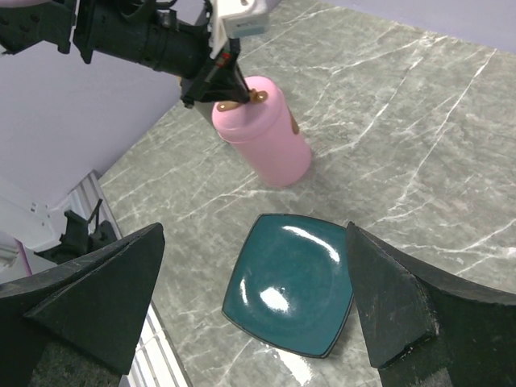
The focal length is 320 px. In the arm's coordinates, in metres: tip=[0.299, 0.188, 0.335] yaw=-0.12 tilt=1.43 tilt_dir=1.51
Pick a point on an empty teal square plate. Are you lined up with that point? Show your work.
Empty teal square plate: pixel (290, 282)
Spot straight below the gripper: (368, 325)
Error right in the image ~ -0.097 m
Error up in the image ~ 0.061 m
Image right, in the arm's axes = (cos(yaw), sin(yaw)) = (cos(-0.12), sin(-0.12)) = (0.993, -0.120)
Image up, in the arm's axes = (-sin(yaw), cos(yaw)) = (0.120, 0.993)
Move = error right * image right + error up * image up = -0.097 * (0.993, -0.120) + 0.061 * (0.120, 0.993) = (-0.089, 0.072) m
Goal = tip + move = (0.299, 0.188) + (-0.089, 0.072) = (0.210, 0.260) m
Length of the move = sqrt((-0.089)**2 + 0.072**2) = 0.114 m
Lined up (within 0.02 m)? 0.114 >= 0.02, so no
